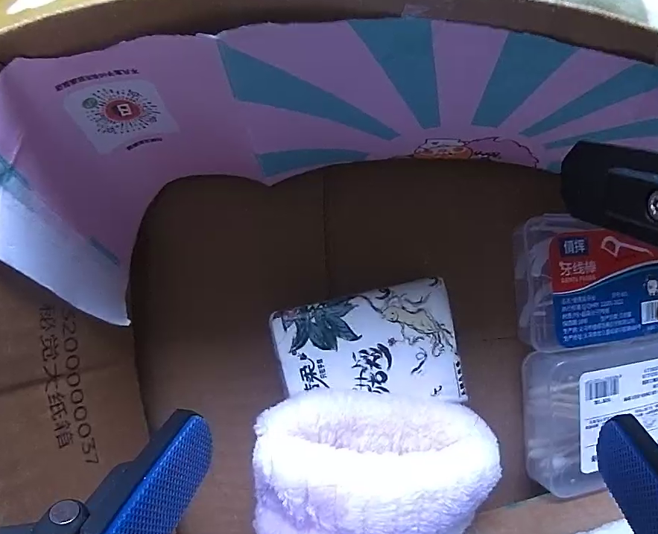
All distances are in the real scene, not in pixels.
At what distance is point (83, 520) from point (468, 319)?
0.15 metres

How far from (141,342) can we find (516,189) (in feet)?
0.56

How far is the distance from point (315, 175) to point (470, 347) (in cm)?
9.3

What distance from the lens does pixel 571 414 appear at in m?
0.15

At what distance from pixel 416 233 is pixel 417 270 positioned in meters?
0.01

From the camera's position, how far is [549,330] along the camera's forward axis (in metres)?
0.16

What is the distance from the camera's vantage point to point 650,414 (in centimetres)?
14.5

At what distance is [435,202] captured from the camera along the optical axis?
0.18m

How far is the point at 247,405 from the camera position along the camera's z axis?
0.563 ft

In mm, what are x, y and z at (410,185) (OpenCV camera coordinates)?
(32, -33, 182)

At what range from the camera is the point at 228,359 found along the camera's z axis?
0.568 ft

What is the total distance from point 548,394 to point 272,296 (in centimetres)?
11.3

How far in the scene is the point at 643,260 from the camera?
0.16m

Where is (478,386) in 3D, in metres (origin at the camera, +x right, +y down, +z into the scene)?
(0.058, 0.046, 0.168)

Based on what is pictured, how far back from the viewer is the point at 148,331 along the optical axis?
0.18 metres

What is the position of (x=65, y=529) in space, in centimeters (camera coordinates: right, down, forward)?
(-5.1, 4.5, 6.3)

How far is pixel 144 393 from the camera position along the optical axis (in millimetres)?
176

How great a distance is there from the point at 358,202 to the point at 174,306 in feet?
0.28
